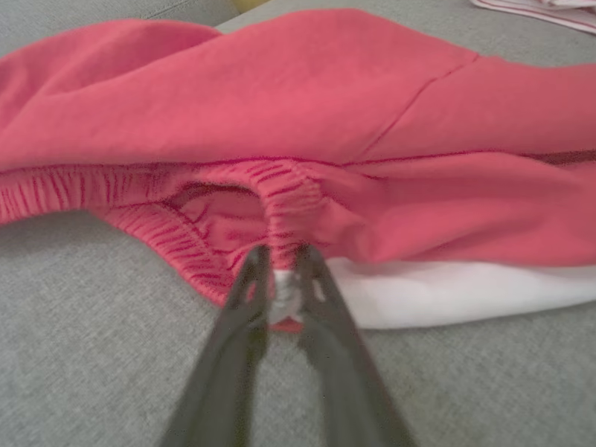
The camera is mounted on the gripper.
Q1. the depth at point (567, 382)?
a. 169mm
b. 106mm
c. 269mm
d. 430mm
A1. b

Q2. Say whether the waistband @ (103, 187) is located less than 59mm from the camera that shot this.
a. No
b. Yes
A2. a

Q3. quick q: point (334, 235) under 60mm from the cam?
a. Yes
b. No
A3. b

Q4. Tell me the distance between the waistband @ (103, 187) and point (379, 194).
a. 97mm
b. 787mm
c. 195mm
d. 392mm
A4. a

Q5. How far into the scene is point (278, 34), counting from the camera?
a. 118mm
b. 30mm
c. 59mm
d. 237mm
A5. a

